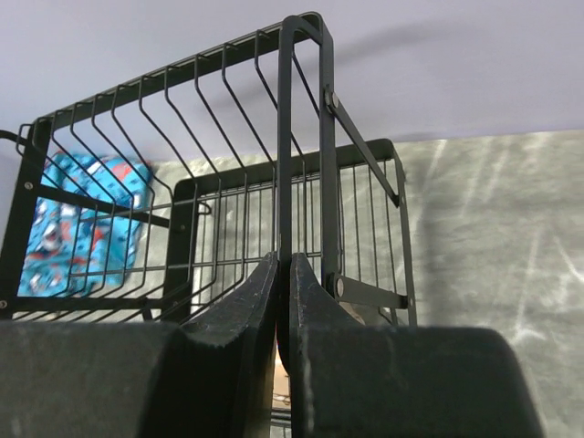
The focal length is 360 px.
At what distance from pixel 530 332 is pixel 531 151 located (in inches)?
6.82

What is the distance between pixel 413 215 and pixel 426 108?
0.367 feet

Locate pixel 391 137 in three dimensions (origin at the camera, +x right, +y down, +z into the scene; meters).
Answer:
(0.105, -0.092, 0.410)

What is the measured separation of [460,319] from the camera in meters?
0.345

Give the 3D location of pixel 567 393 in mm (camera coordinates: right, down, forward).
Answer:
(225, 148, 298)

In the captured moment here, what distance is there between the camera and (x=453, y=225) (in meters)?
0.368

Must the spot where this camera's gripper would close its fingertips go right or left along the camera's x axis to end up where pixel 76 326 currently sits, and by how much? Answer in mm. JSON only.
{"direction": "left", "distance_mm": 16}

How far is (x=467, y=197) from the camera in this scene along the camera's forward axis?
14.52 inches

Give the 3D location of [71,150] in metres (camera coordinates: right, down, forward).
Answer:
(-0.397, -0.118, 0.621)

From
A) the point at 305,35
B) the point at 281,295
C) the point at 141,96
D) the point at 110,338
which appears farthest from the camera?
the point at 141,96

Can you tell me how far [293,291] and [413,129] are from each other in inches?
13.10

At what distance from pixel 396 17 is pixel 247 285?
230mm

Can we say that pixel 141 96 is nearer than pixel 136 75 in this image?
Yes

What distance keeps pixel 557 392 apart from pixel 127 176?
60.8cm

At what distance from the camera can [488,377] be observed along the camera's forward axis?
0.031 meters

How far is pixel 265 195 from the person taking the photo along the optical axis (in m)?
0.479

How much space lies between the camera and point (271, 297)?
0.098 meters

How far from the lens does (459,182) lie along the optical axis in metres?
0.376

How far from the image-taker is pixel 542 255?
0.328 metres

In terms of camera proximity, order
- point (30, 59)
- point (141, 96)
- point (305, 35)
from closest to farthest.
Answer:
point (305, 35), point (141, 96), point (30, 59)

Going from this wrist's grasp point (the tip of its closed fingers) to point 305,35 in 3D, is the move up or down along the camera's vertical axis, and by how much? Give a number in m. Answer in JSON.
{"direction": "up", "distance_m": 0.107}

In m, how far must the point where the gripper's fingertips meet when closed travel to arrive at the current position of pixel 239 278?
0.324

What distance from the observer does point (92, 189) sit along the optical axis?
612mm

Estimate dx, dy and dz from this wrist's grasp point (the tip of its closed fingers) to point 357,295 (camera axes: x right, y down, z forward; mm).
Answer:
(33, 19, 22)

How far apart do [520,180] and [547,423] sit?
0.712 feet

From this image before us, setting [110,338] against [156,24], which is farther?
[156,24]

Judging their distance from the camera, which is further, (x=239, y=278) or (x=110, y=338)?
(x=239, y=278)
